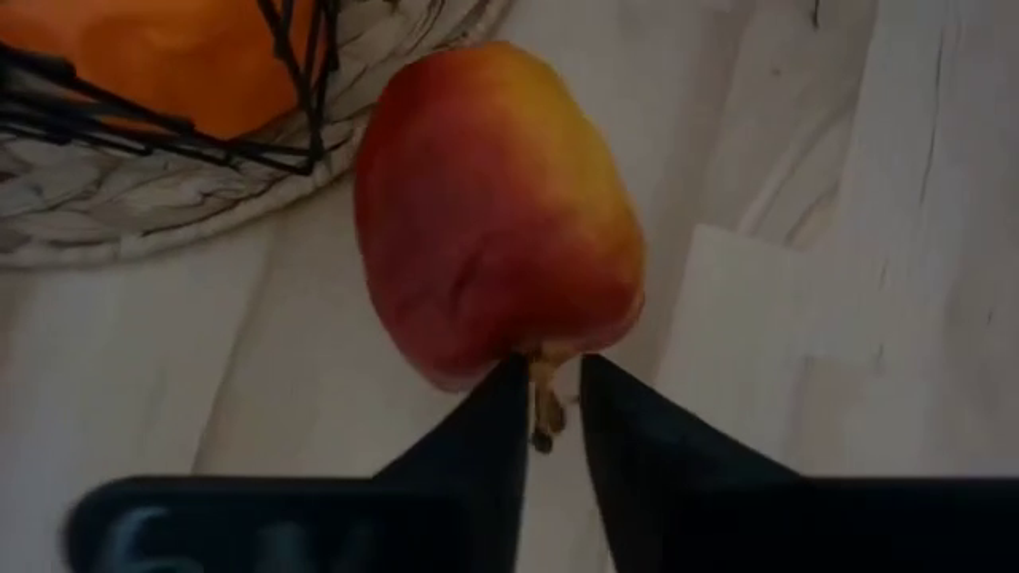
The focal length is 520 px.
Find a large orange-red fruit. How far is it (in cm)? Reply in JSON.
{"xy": [500, 239], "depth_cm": 10.7}
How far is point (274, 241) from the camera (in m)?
0.173
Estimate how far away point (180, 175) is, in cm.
16.4
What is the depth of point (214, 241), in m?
0.172
